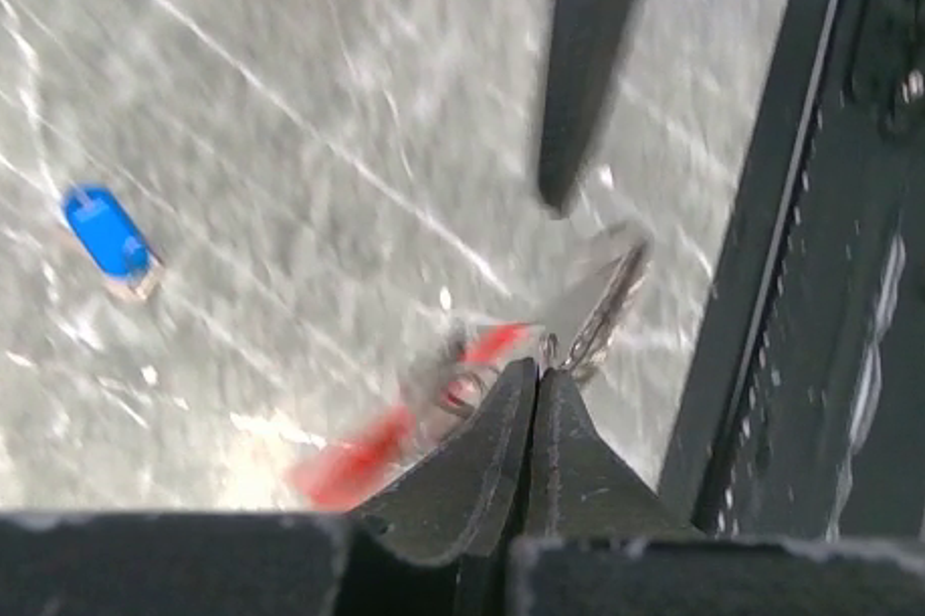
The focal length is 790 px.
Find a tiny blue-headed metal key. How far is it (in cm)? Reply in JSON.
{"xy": [130, 269], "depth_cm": 36.7}
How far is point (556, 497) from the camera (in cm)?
8.5
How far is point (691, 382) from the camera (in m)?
0.43
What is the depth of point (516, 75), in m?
0.42
